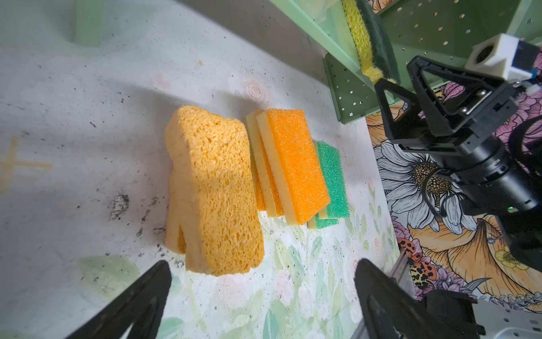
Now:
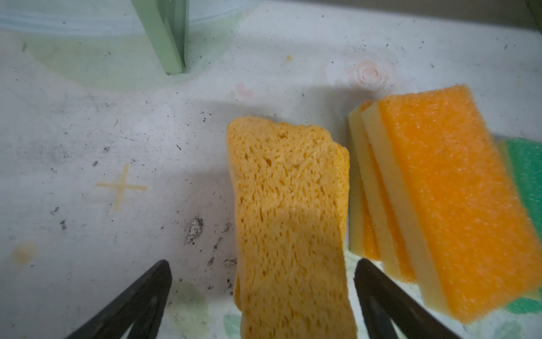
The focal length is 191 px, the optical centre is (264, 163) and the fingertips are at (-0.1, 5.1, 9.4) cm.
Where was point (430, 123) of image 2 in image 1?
[289, 127]
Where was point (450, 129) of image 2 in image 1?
[297, 131]
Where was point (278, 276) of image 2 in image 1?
[219, 211]
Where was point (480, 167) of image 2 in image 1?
[308, 152]
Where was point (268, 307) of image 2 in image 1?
[215, 230]
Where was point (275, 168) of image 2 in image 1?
[213, 144]
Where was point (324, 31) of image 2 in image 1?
[226, 50]
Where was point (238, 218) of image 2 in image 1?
[193, 176]
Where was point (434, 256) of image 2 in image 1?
[291, 195]
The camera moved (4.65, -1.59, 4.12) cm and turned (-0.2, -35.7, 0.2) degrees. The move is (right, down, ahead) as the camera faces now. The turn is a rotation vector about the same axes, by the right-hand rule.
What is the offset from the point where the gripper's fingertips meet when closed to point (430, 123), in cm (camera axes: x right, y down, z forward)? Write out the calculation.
Match in image 1: (289, 127)
Lens distortion: small
Corrected for the turn = (289, 127) rotated by (0.2, 35.7, -0.2) degrees = (443, 113)
Disparity in x = 443 - 430 = 13 px
Pixels from centre = 443 - 264 = 179 px
Depth = (focal length · move right - pixels from centre · move ahead) / disparity = (191 · 4.65 - 179 · 4.12) / 13 = (888.15 - 737.48) / 13 = 150.67 / 13 = 11.6 cm
Right of the camera ≈ 10.1 cm
Down from the camera ≈ -2.2 cm
From the fingertips = (right, down, depth) - fingertips = (10.1, -2.2, 11.6) - (-0.1, 5.1, 9.4) = (10.2, -7.3, 2.2) cm
Between the fingers? no
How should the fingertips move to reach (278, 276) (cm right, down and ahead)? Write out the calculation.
Match in image 1: (219, 211)
Lens distortion: small
Corrected for the turn = (219, 211) rotated by (0.2, 35.7, -0.2) degrees = (343, 213)
Disparity in x = 343 - 278 = 65 px
Pixels from centre = 343 - 264 = 79 px
Depth = (focal length · move right - pixels from centre · move ahead) / disparity = (191 · 4.65 - 79 · 4.12) / 65 = (888.15 - 325.48) / 65 = 562.67 / 65 = 8.7 cm
Right of the camera ≈ 0.7 cm
Down from the camera ≈ 4.8 cm
From the fingertips = (right, down, depth) - fingertips = (0.7, 4.8, 8.7) - (-0.1, 5.1, 9.4) = (0.8, -0.3, -0.7) cm
Between the fingers? yes
